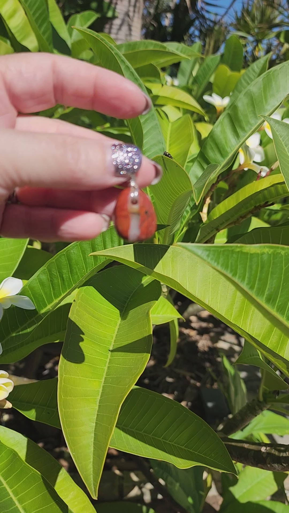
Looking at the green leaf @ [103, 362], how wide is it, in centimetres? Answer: 6.8 cm
